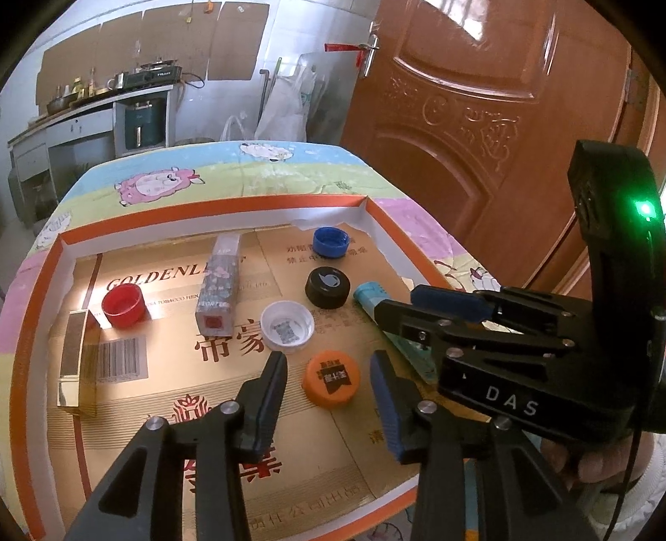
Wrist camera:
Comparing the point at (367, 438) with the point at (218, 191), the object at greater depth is the point at (218, 191).
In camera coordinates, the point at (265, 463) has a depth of 9.4 centimetres.
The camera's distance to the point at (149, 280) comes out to 15.2 centimetres.
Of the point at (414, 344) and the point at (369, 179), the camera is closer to the point at (414, 344).
